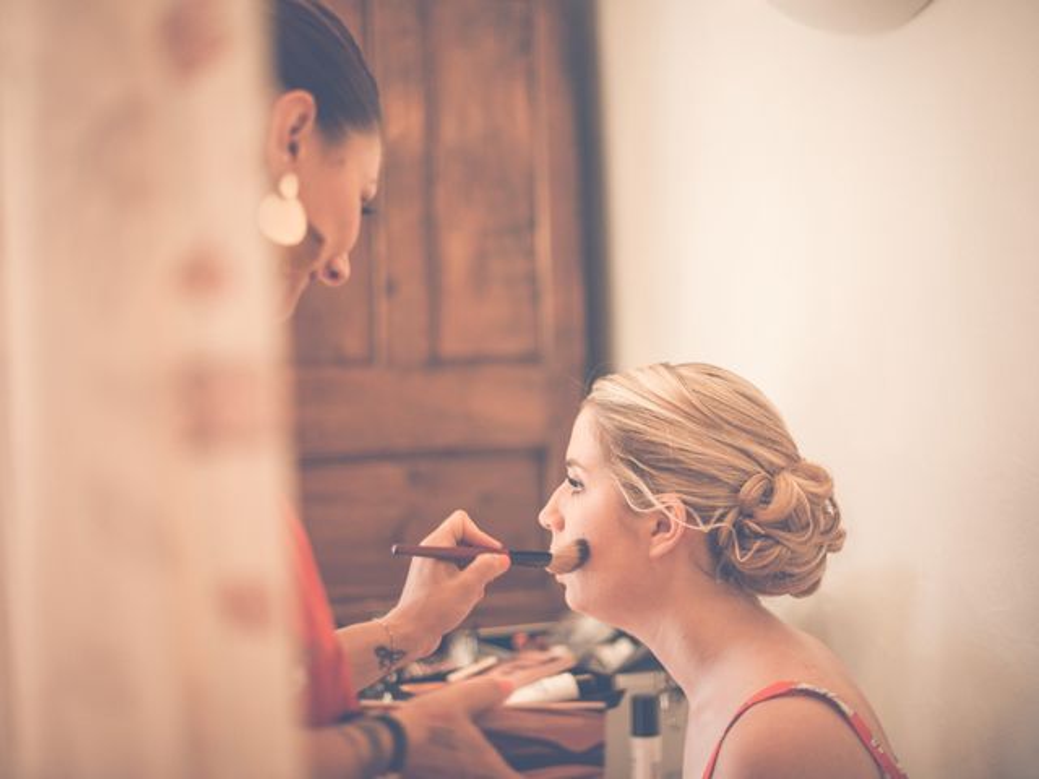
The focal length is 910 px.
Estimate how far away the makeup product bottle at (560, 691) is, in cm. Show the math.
Edge pixels: (510, 695), (614, 689)
Physical span ≈ 13.6 cm
Apparent span = √((614 − 510)² + (695 − 689)²) = 104 px
Distance = focal length × physical span ÷ apparent span = 910 × 13.6 ÷ 104 = 119.0 cm
